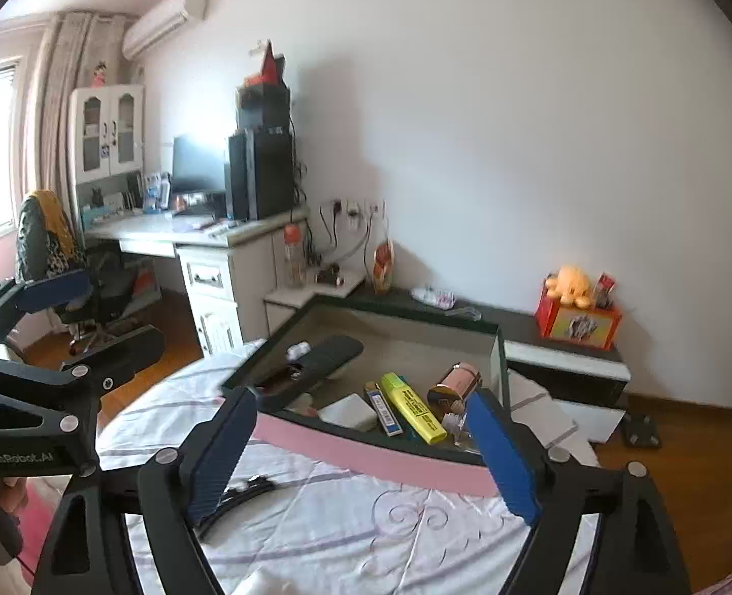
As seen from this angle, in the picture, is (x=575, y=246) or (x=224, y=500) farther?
(x=575, y=246)

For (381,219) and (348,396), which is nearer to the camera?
(348,396)

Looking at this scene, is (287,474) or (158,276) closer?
(287,474)

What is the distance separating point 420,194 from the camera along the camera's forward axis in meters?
1.23

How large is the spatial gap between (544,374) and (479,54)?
49.58 inches

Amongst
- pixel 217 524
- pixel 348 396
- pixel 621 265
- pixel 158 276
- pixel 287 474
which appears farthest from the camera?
pixel 158 276

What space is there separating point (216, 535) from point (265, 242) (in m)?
1.11

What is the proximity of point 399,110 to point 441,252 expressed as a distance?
0.63 metres

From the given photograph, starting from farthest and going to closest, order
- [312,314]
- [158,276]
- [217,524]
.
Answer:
[158,276]
[312,314]
[217,524]

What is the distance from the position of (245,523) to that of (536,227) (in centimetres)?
129.4

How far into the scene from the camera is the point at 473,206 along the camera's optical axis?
3.848 ft

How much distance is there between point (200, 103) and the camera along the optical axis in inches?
55.32

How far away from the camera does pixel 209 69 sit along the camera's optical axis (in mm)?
1300

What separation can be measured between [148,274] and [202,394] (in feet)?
7.34

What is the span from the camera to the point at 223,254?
999 millimetres

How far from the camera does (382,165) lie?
1236 mm

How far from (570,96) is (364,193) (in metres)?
1.00

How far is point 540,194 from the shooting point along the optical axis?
3.461ft

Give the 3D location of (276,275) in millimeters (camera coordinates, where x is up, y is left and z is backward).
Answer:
(93, 378, -1288)

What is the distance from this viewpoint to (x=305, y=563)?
0.17 m

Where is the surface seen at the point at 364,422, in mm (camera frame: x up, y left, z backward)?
(-122, 1, -291)

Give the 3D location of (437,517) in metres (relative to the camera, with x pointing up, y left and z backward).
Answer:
(-0.187, -0.063, -0.215)

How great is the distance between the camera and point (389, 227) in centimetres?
133.1
